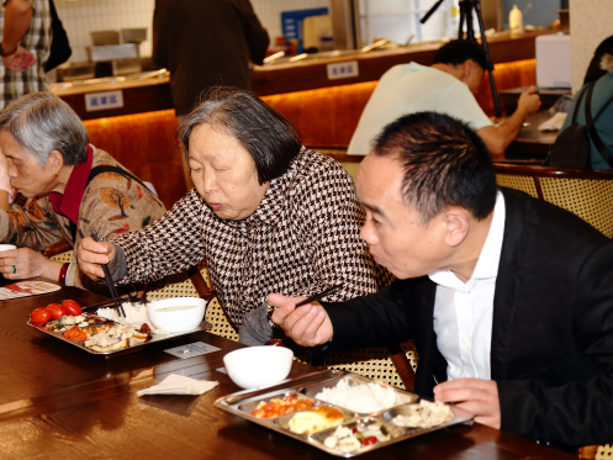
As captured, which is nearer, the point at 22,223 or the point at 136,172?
the point at 22,223

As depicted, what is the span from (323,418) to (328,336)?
1.42 ft

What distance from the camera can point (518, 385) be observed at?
140 cm

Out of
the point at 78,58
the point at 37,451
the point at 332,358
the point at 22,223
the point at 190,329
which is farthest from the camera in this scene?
the point at 78,58

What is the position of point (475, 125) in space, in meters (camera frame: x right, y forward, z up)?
(0.74, 3.96, 0.46)

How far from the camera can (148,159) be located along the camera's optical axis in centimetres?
562

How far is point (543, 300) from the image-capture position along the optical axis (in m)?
1.49

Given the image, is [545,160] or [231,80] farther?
[231,80]

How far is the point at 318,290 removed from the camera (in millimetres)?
2056

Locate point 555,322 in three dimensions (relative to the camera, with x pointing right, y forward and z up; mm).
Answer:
(409, 1494, -152)

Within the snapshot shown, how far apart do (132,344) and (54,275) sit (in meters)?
0.84

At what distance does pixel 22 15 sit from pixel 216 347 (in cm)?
273

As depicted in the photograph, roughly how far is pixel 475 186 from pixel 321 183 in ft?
2.42

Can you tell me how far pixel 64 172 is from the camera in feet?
8.67

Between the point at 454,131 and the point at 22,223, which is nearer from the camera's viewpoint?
the point at 454,131

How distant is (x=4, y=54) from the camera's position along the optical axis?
13.4ft

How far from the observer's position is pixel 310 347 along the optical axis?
1771 millimetres

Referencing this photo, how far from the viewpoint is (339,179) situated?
2.17 m

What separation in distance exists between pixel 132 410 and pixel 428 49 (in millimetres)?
5762

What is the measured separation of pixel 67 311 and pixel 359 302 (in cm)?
67

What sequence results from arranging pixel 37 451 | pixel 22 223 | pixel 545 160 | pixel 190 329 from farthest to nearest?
pixel 545 160, pixel 22 223, pixel 190 329, pixel 37 451

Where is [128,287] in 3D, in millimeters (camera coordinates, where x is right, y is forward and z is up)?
(-546, 2733, -178)

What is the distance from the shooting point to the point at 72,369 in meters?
1.71
